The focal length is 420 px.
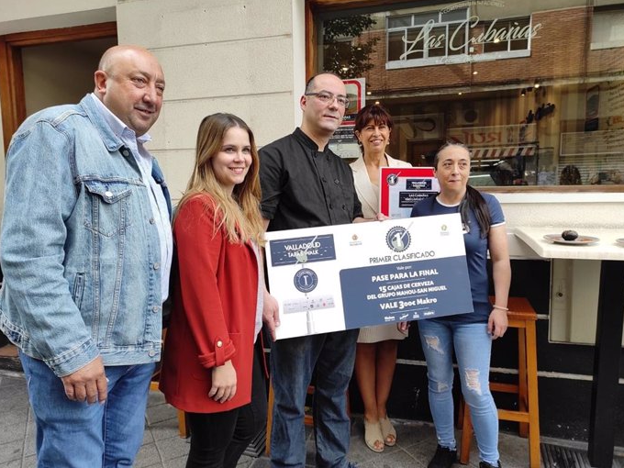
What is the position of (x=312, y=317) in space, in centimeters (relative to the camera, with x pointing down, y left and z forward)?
(41, 0, 203)

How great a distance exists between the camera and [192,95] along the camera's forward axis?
3.33 m

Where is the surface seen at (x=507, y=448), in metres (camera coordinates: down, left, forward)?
(1.39, -1.27, 2.69)

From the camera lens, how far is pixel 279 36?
10.2 feet

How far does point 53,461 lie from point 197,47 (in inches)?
116

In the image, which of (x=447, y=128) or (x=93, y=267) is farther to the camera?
(x=447, y=128)

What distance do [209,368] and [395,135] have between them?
2530 millimetres

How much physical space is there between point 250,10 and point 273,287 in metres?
2.26

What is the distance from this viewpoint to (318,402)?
7.43 feet

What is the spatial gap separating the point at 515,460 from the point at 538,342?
0.78 m

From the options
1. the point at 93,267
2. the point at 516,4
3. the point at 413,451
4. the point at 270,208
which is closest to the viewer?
the point at 93,267

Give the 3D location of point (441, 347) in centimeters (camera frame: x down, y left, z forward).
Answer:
(63, -72, 230)

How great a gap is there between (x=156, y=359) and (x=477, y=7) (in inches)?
130

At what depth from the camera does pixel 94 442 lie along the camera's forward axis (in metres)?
1.33

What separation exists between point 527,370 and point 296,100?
243 centimetres

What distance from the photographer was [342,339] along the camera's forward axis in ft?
7.18

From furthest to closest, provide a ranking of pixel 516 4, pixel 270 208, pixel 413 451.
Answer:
pixel 516 4
pixel 413 451
pixel 270 208

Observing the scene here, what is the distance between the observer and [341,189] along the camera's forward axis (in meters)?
2.23

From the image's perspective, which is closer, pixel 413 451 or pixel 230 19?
pixel 413 451

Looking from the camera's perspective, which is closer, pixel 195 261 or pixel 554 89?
pixel 195 261

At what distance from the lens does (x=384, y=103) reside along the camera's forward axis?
11.2 feet

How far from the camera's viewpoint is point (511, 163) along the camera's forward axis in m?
3.28

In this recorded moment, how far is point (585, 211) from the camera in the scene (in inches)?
112
